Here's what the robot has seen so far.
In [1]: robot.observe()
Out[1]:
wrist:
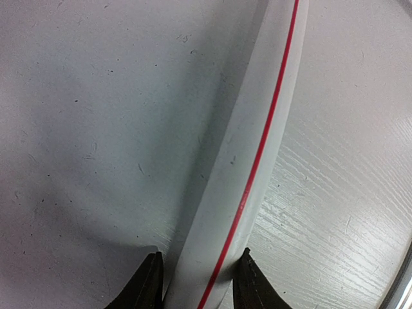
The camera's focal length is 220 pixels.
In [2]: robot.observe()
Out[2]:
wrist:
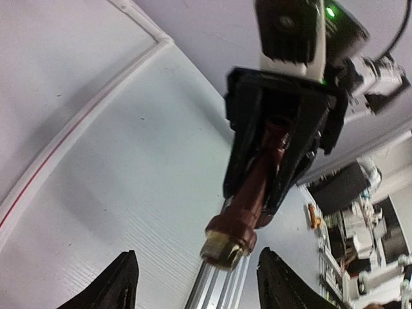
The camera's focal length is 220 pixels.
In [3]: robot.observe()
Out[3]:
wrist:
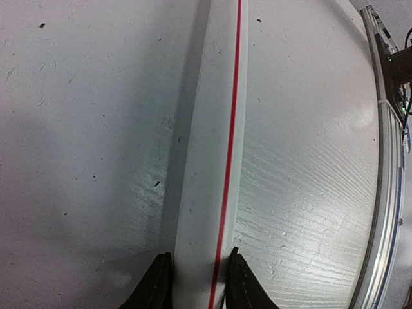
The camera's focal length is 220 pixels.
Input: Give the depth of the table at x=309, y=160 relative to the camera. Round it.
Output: About 0.15 m from the camera.
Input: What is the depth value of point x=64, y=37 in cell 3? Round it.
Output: About 0.09 m from the camera.
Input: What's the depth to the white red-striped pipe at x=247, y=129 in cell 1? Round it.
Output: The depth is 0.11 m.
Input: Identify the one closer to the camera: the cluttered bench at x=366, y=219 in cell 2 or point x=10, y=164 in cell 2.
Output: The nearer one is point x=10, y=164 in cell 2.
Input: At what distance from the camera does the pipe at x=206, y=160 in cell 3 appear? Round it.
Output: It's 0.10 m away.
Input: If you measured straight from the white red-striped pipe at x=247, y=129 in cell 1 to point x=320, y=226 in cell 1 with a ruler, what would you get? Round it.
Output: About 0.08 m apart.
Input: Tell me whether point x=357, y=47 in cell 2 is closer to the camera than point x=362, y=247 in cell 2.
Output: yes
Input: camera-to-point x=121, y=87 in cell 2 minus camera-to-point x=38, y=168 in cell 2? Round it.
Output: It's 0.17 m deeper.
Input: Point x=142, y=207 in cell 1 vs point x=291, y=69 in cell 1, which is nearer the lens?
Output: Point x=142, y=207 in cell 1 is nearer the lens.
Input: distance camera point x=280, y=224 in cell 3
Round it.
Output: 0.13 m from the camera.
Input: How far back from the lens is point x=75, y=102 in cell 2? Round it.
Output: About 0.30 m from the camera.
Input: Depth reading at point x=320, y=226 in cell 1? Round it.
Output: The depth is 0.12 m.
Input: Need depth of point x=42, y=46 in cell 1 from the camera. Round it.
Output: I'd say 0.10 m.
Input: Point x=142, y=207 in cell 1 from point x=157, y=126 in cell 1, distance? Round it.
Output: They're about 0.04 m apart.
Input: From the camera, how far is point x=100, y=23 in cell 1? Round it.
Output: Looks like 0.10 m.
